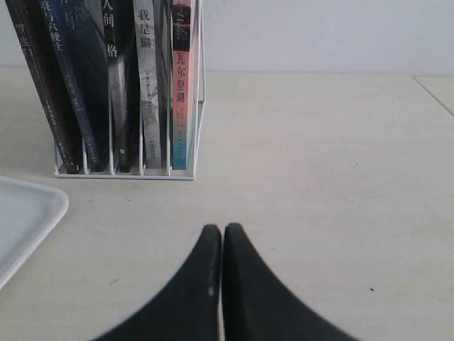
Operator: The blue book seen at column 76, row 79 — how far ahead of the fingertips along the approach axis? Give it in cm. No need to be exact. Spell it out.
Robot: Twenty-six centimetres.
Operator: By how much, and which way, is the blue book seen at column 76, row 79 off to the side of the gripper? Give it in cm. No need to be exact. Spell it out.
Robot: Left: fifteen centimetres.
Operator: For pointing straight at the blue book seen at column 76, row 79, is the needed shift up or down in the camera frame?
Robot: Up.
